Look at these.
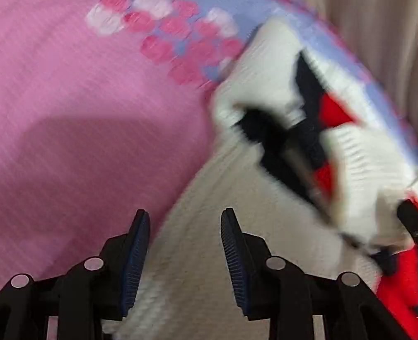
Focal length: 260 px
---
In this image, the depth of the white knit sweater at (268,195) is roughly 167 mm.
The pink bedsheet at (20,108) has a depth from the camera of 119 mm.
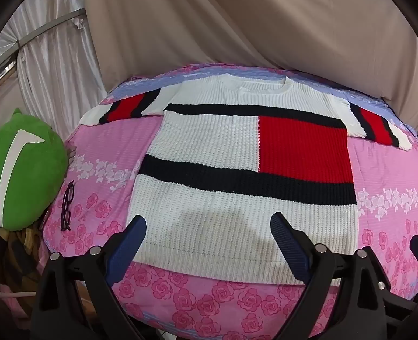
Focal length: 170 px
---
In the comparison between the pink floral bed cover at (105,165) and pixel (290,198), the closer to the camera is pixel (290,198).
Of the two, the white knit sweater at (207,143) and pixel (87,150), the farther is pixel (87,150).
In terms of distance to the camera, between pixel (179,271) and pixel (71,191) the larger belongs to pixel (71,191).
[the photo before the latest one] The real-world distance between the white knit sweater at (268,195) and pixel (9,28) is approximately 232 mm.
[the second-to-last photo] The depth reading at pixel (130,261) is 82 mm.
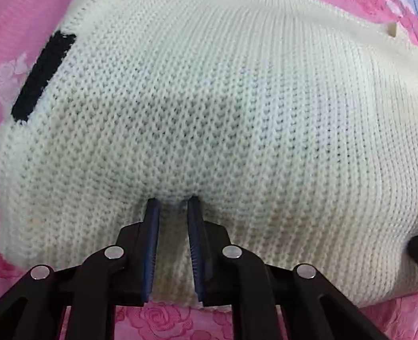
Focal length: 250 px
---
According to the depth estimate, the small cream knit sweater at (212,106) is 112 mm from the camera.
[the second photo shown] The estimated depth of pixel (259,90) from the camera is 429 mm.
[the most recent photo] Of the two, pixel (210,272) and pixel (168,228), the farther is pixel (168,228).
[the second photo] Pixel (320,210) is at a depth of 224 mm.
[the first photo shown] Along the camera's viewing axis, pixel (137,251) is 93 mm out.
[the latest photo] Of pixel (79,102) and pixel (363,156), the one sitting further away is pixel (363,156).
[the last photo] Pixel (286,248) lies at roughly 113 mm from the camera.
